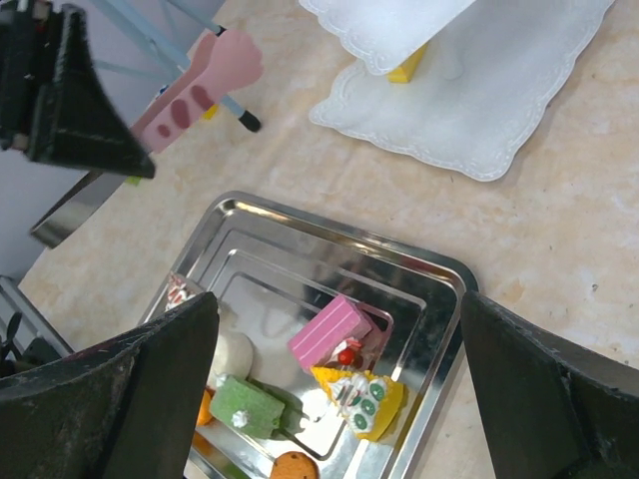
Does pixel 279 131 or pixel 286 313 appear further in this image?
pixel 279 131

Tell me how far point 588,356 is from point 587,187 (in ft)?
1.002

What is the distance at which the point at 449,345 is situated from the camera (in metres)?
0.328

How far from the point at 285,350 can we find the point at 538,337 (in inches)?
13.11

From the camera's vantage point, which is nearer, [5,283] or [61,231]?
[61,231]

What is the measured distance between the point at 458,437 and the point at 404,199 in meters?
0.217

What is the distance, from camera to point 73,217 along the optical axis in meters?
0.335

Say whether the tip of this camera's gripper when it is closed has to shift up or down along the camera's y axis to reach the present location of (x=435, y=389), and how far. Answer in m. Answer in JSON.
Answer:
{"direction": "down", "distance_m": 0.092}

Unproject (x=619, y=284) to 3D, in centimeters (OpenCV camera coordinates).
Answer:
(21.7, 3.3, 29.5)

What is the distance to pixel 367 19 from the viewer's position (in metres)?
0.351

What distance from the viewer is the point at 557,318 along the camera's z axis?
1.003 ft

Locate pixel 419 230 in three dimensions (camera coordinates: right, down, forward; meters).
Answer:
(0.094, -0.009, 0.396)

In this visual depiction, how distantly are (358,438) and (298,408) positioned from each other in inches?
3.07

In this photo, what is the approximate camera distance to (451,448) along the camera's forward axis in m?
0.304

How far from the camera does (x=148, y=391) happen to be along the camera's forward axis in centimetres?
9.8

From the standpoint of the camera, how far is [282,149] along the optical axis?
541 mm

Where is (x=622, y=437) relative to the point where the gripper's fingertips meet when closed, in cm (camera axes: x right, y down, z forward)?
(3.8, 0.8, -8.8)

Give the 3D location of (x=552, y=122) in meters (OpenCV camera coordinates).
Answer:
(0.213, -0.107, 0.377)

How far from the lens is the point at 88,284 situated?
61.5 cm

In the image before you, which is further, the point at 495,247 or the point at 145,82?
the point at 145,82

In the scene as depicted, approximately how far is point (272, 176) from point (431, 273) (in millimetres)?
246

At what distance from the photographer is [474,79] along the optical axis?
0.434 m

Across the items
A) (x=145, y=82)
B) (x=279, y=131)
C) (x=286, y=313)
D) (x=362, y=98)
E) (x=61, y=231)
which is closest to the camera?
(x=61, y=231)

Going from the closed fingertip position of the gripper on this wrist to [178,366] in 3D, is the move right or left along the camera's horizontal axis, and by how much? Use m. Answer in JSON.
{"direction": "left", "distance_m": 0.043}

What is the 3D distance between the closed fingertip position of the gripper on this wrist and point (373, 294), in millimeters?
245

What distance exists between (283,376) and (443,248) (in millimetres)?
187

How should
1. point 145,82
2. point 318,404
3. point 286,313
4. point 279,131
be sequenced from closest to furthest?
point 318,404
point 286,313
point 279,131
point 145,82
